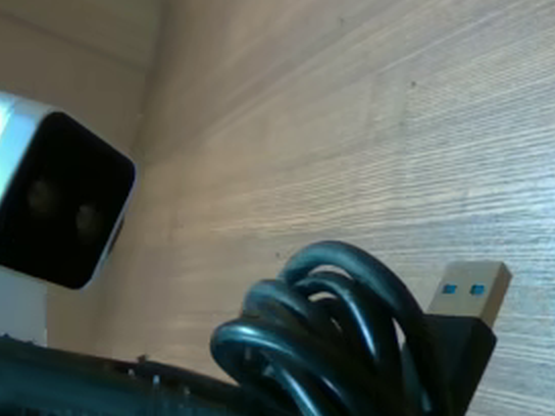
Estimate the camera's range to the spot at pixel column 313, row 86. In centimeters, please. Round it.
51
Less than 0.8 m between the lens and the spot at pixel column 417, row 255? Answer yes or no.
yes
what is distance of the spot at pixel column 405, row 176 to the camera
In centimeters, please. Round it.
37
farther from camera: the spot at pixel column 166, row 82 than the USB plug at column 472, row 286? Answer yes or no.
yes
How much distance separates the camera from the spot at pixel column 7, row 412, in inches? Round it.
5
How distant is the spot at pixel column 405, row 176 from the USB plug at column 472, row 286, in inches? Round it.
9
